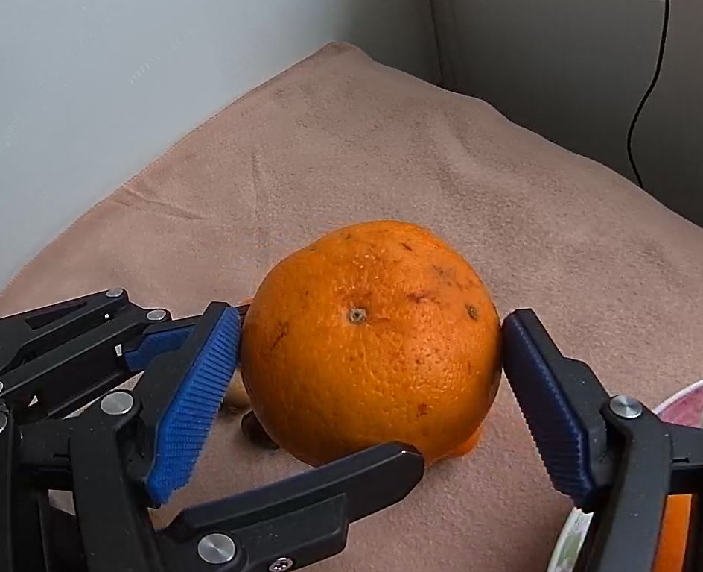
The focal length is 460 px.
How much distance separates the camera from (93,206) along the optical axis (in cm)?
33.6

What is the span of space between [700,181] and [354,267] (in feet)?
1.217

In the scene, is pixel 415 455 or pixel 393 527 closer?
pixel 415 455

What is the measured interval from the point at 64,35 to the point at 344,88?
0.751 ft

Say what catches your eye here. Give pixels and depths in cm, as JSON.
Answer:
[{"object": "large orange", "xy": [371, 342], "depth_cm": 10.2}]

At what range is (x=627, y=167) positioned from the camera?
37.3 cm

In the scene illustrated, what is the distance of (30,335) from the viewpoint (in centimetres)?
12.7

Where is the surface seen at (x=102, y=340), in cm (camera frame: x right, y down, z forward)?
(-7.7, 2.0, 12.7)

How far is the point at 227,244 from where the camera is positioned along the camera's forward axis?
0.976 feet

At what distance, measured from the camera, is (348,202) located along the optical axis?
11.40 inches

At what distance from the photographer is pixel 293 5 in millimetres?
344

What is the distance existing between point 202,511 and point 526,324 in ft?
0.277

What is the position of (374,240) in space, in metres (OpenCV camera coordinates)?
(0.006, -0.012, 0.119)

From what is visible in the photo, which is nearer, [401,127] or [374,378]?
[374,378]

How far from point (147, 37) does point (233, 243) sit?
0.171m

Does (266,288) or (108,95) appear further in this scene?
(108,95)

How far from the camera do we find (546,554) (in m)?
0.163

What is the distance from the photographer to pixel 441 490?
0.192 m
